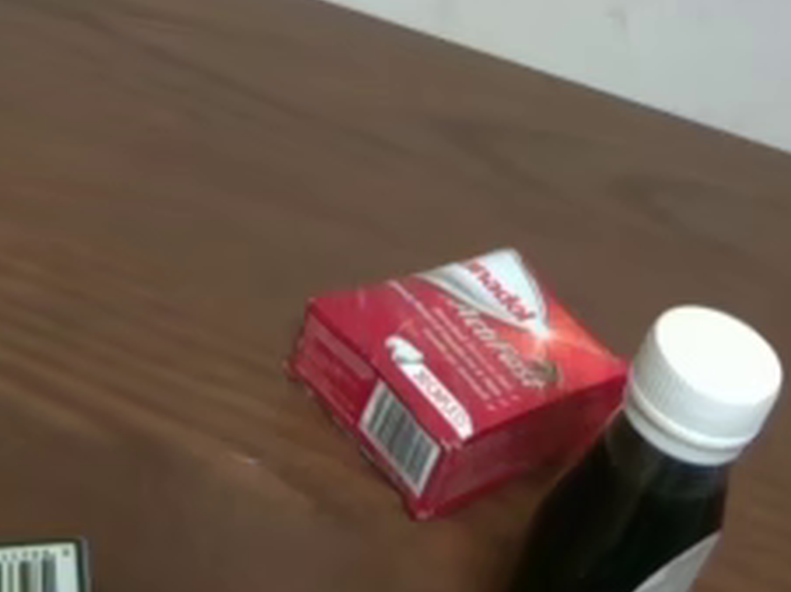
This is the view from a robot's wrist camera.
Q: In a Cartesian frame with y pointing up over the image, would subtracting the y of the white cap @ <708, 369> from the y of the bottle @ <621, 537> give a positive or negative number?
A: negative
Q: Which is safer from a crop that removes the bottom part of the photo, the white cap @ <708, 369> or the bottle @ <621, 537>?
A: the white cap
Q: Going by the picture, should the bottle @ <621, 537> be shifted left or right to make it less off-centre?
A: left
